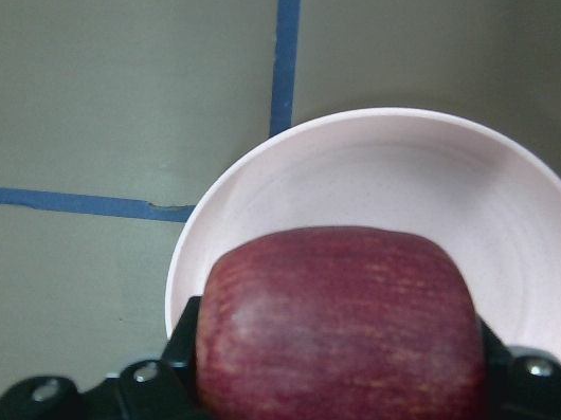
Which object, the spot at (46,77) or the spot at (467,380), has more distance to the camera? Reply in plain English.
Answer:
The spot at (46,77), I'd say.
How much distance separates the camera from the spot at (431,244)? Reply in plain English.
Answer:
Somewhere near 13.3 cm.
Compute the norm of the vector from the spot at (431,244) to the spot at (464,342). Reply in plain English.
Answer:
Approximately 2.9 cm.
